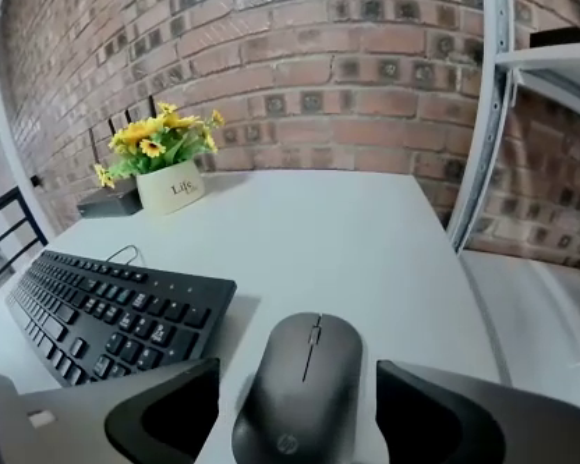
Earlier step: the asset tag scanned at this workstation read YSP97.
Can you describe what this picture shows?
A gripper is positioned around a dark computer mouse on a white table, with a black keyboard to the left and a pot of yellow flowers further back near a wall.
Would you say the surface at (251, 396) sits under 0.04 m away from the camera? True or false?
False.
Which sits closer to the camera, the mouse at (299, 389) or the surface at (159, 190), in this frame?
The mouse at (299, 389).
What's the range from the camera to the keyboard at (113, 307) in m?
0.140 m.
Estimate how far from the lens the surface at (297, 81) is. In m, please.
0.393 m.
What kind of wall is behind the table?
It is a brick wall.
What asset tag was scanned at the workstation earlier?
The asset tag scanned earlier was YSP97.
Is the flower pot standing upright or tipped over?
The flower pot is standing upright.
